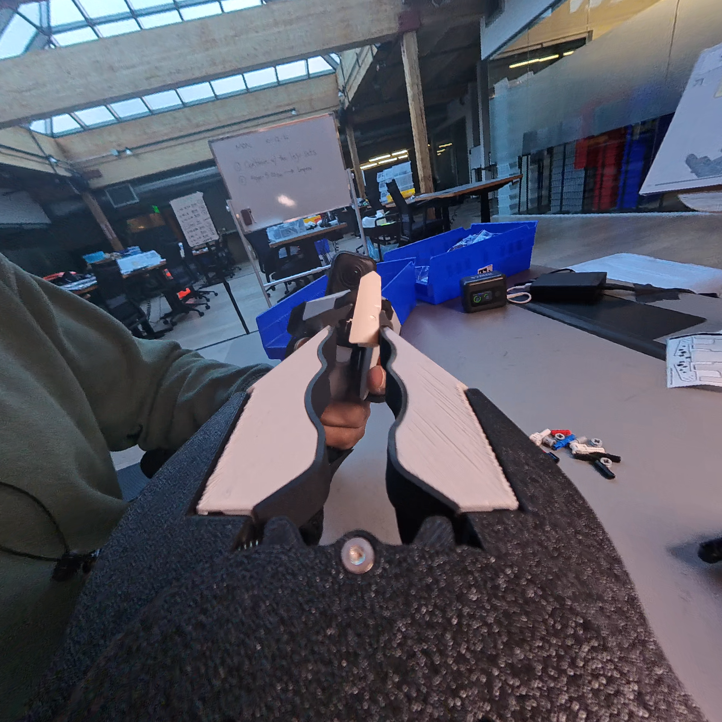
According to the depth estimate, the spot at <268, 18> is 4.05 m from the camera.
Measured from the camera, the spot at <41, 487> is 0.19 m away.
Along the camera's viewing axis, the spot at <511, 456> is 0.07 m out.
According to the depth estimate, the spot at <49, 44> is 4.49 m from the camera.
